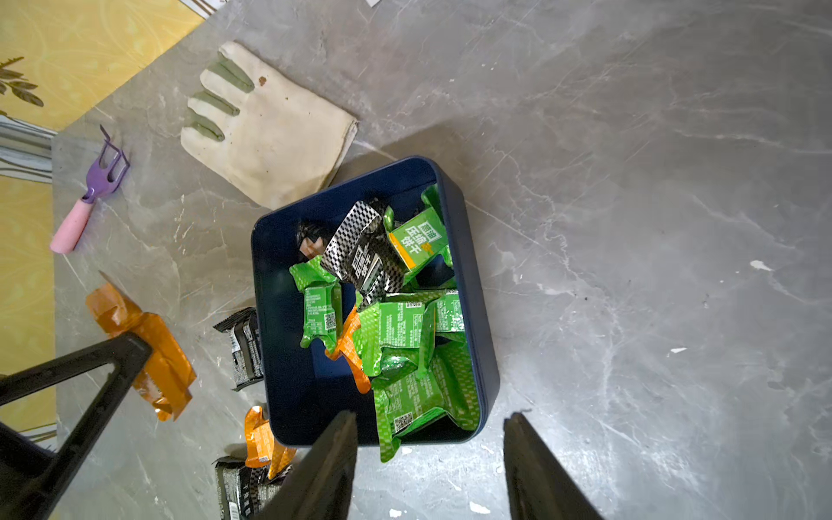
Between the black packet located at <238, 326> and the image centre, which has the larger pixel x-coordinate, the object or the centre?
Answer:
the centre
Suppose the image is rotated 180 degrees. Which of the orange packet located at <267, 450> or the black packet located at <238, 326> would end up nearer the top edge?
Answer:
the orange packet
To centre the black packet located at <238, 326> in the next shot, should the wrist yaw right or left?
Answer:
left
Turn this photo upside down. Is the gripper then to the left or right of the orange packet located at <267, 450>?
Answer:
left
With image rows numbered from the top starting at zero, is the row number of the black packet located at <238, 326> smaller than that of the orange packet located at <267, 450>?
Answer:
yes
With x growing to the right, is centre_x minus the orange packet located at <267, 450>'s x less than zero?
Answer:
no
